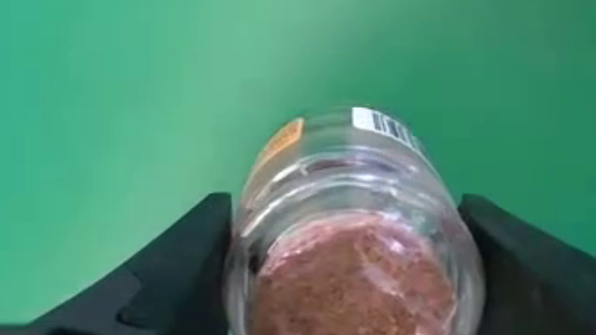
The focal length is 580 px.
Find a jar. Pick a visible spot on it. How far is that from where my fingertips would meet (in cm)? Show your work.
Where the fingertips would meet: at (328, 222), depth ≈ 11.0 cm
Jar: at (354, 278), depth ≈ 8.2 cm
Forward = object depth - fingertip depth = 8.2 - 11.0 = -2.8 cm
Right of the fingertips ≈ 0.1 cm
Down from the fingertips ≈ 0.3 cm
Total distance = √(forward² + right² + down²) = √((-2.8)² + 0.1² + 0.3²) = 2.8 cm
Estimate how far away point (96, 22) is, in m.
0.204
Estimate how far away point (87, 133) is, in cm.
20.9
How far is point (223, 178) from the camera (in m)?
0.206
